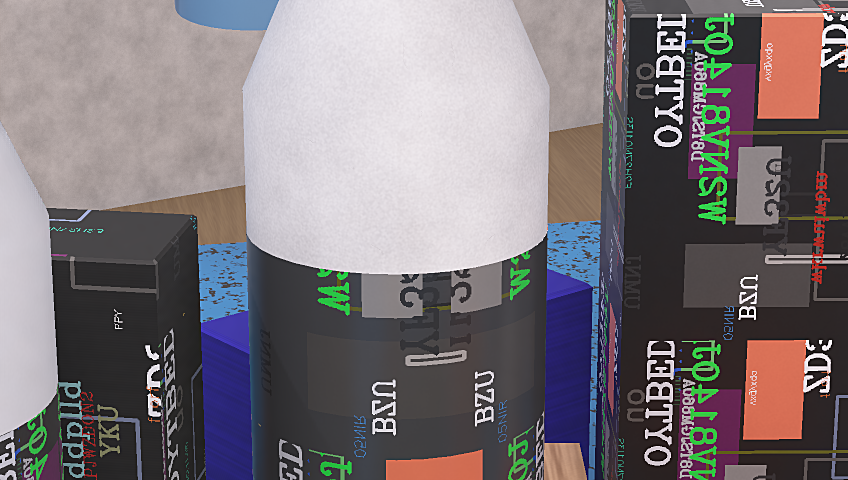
From the viewpoint of this photo, point (77, 445) is 537 mm away.
In this image, the depth of point (109, 300) is roughly 524 mm.
Point (395, 368) appears at a camera distance of 538 mm.
As for point (368, 87) and point (607, 68), the farther away is point (607, 68).
Taking depth into account, point (709, 214) and point (109, 300) are 181 mm apart.
From the viewpoint of this photo, point (709, 214) is 620 mm away.
The distance from point (368, 87) to point (395, 368) is 69 mm.
From the look of it, point (365, 184) is 525 mm from the camera.
